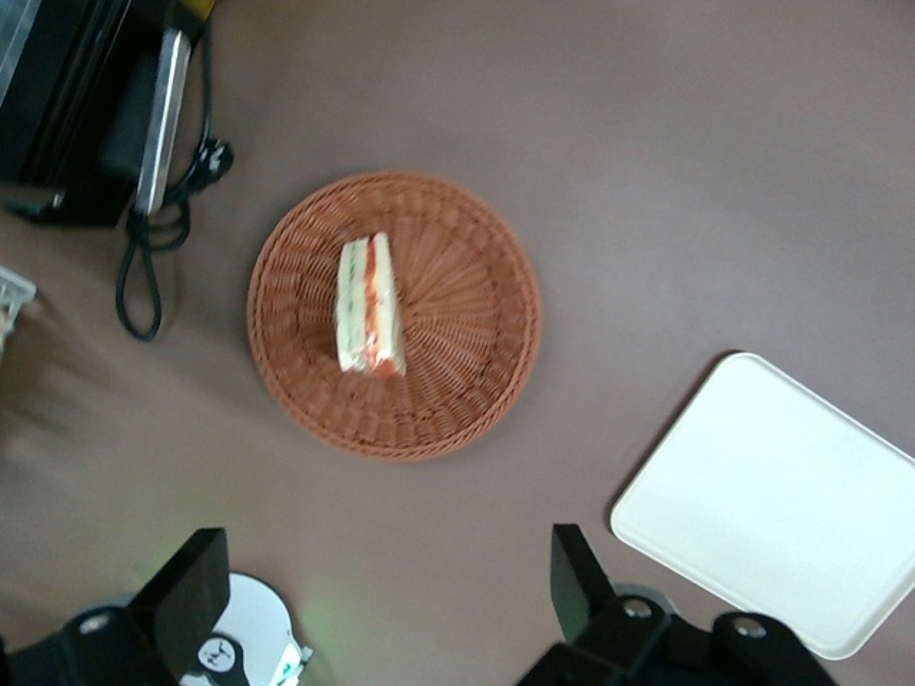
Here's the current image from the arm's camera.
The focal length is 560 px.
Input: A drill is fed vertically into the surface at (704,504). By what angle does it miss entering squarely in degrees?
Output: 0°
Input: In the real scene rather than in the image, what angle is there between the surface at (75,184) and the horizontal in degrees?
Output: 88°
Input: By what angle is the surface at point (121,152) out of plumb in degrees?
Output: 85°
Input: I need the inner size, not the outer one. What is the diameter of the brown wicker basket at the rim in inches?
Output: 10.8 inches
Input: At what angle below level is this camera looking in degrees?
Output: 79°
